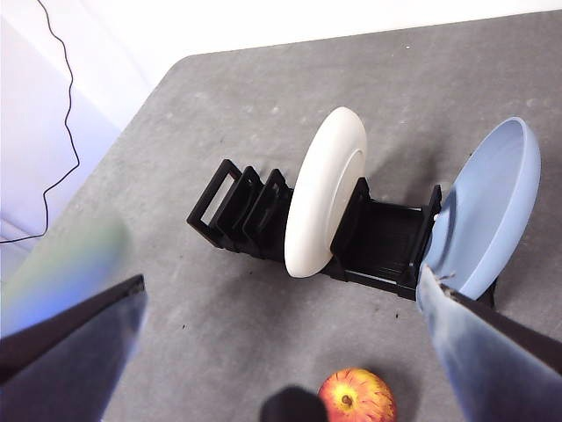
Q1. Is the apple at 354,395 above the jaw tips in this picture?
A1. No.

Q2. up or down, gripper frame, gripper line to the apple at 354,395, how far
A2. Approximately 21.8 cm down.

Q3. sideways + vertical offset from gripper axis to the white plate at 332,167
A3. It's 4.2 cm to the right and 2.5 cm down.

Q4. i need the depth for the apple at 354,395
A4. Roughly 36.4 cm from the viewpoint.

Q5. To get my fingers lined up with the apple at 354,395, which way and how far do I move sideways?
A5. From here, 6.1 cm to the right.

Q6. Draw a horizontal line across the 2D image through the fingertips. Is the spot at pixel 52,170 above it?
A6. Yes.

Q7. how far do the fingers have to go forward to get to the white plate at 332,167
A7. Roughly 24.5 cm.

